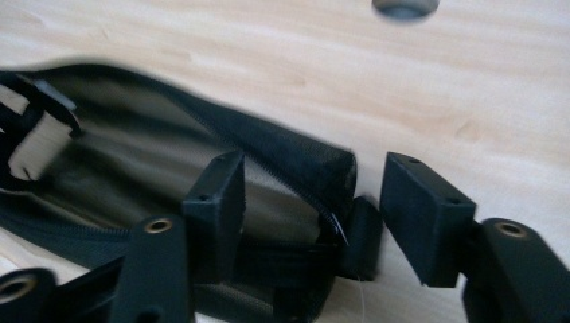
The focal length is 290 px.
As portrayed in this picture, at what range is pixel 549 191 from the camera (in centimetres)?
14.8

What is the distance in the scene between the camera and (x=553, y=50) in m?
0.187

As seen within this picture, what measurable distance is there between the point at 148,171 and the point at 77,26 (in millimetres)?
188

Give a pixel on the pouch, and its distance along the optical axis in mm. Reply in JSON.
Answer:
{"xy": [136, 154], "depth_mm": 197}

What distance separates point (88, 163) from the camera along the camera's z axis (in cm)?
20.1

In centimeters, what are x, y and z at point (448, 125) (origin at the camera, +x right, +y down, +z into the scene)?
(9.7, -2.1, 17.3)

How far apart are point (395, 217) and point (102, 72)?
0.796 feet

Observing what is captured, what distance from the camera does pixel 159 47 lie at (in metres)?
0.241

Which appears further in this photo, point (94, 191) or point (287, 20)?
point (287, 20)

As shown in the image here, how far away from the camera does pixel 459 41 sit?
20.1 centimetres

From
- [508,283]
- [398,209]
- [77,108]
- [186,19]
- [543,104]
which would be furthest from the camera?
[186,19]

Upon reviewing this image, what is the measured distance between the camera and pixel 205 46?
0.768ft

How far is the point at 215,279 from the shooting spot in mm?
75

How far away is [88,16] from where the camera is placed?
0.909 feet

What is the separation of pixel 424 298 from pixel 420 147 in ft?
0.264

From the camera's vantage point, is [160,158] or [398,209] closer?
[398,209]

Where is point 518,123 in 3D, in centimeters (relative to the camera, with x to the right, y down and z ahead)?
(13.5, -2.2, 16.7)

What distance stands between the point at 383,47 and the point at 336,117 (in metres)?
0.069
